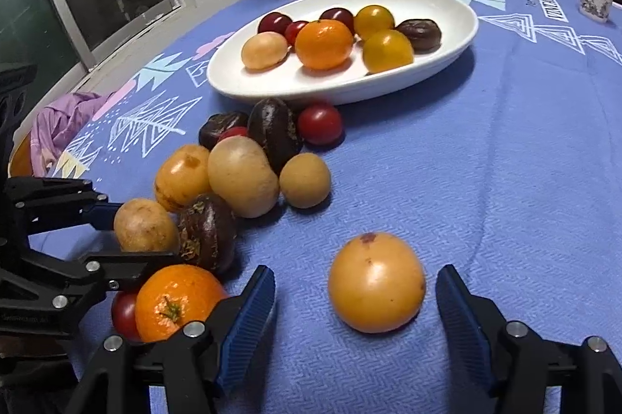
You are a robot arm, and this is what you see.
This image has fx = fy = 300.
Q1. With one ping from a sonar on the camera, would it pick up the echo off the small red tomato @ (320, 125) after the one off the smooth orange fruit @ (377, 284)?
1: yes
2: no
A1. 1

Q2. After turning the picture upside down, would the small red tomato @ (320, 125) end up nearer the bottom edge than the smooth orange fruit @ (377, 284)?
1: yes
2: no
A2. 1

